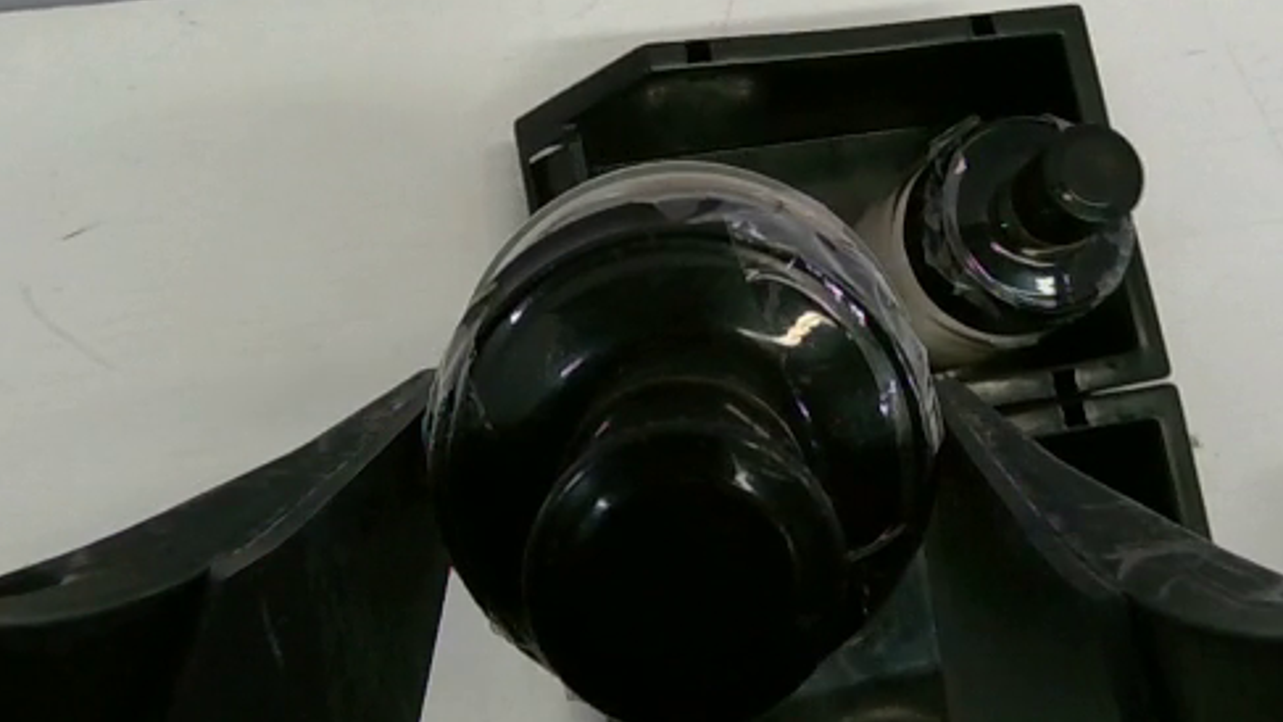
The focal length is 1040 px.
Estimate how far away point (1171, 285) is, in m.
0.397
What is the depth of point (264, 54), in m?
0.364
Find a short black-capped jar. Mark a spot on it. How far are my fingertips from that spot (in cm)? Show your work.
Where the fingertips would meet: pixel (690, 400), depth ≈ 14.9 cm
Short black-capped jar: pixel (683, 462), depth ≈ 8.7 cm
Ahead = object depth - fingertip depth = 8.7 - 14.9 = -6.2 cm
Right of the fingertips ≈ 0.2 cm
Down from the fingertips ≈ -0.2 cm
Straight-line distance = sqrt(ahead^2 + right^2 + down^2) = sqrt((-6.2)^2 + 0.2^2 + (-0.2)^2) = 6.2 cm
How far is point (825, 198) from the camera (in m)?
0.380
